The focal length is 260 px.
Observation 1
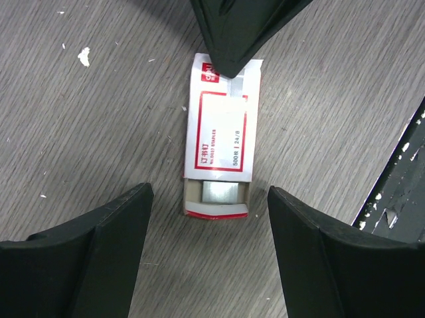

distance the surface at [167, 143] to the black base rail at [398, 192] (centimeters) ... 15.0
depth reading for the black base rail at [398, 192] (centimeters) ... 16.6
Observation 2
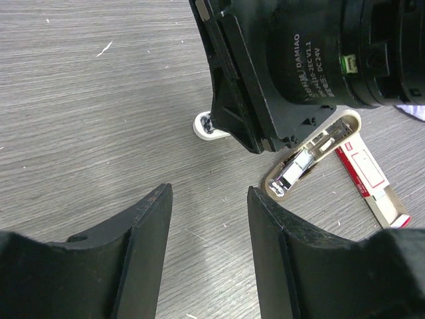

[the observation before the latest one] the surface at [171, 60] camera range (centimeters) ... 15.1
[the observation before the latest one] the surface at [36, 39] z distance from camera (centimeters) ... 14.4
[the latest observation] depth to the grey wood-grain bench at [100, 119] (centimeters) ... 22.4
